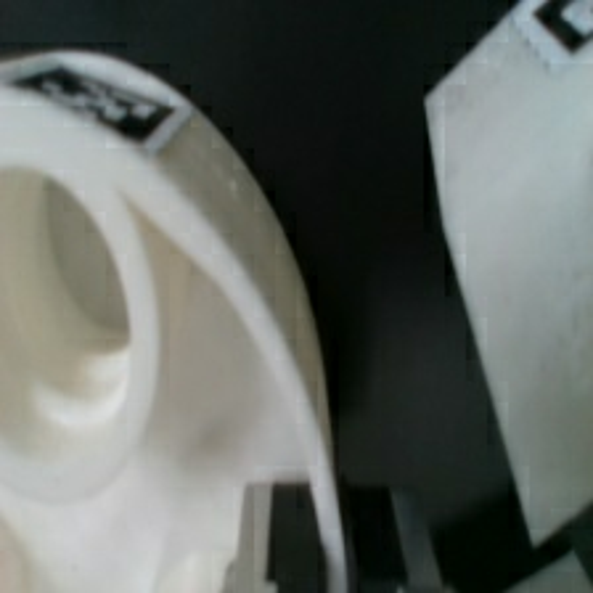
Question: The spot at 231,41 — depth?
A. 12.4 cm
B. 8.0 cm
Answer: B

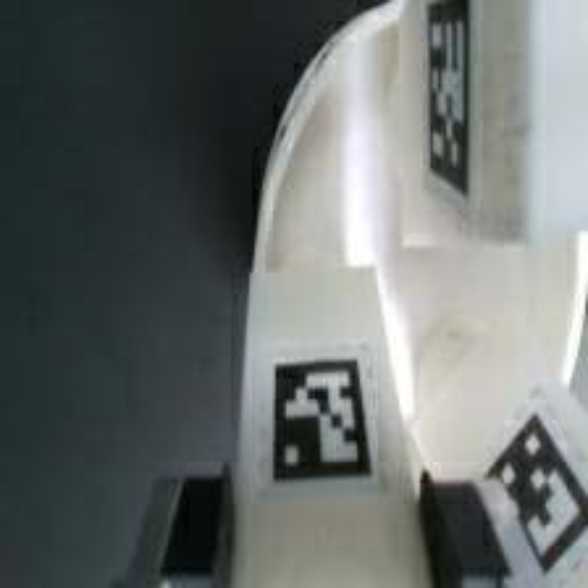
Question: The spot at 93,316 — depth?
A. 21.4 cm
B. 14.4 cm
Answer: B

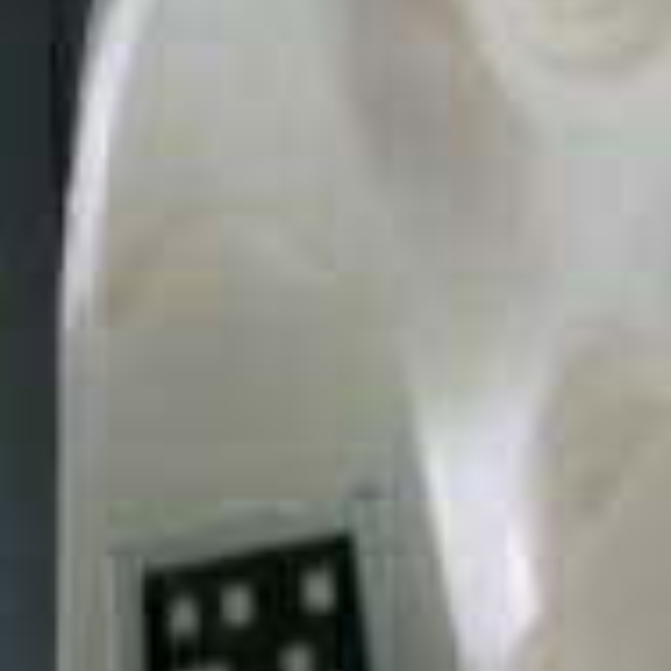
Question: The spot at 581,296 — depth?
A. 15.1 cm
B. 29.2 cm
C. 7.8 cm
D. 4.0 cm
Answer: A

